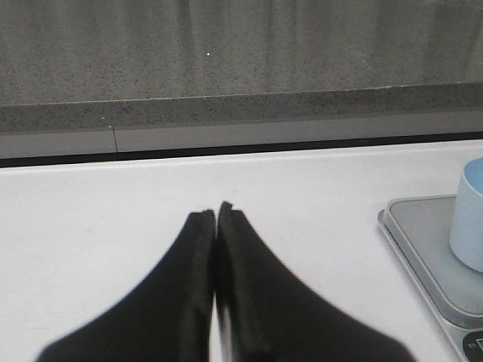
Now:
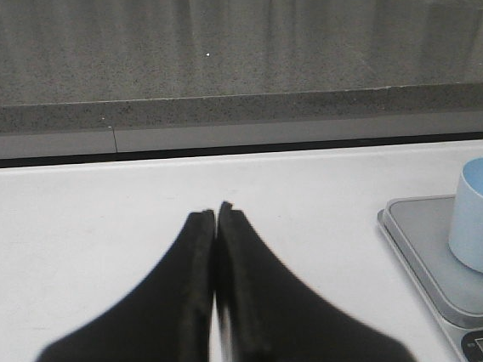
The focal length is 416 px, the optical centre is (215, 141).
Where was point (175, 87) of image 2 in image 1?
[175, 87]
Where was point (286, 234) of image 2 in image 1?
[286, 234]
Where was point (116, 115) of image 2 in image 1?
[116, 115]
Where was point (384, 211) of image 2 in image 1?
[385, 211]
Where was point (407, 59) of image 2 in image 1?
[408, 58]
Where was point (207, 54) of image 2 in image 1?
[208, 54]
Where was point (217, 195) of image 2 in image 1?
[217, 194]
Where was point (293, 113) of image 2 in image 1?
[294, 113]
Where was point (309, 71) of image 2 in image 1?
[310, 71]
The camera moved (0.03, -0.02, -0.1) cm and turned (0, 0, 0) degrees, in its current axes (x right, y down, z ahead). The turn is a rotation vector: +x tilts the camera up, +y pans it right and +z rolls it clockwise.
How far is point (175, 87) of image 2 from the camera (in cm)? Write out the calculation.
In image 1: (175, 87)
Lens distortion: small
Without the rotation = (175, 87) rotated by (0, 0, 0) degrees = (175, 87)
Parallax in x = 175 - 175 = 0 px, too small to triangulate
Depth ≈ 57.7 cm
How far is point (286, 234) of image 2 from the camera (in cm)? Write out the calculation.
In image 1: (286, 234)
Lens distortion: small
Without the rotation = (286, 234) rotated by (0, 0, 0) degrees = (286, 234)
Parallax in x = 286 - 286 = 0 px, too small to triangulate
Depth ≈ 46.7 cm
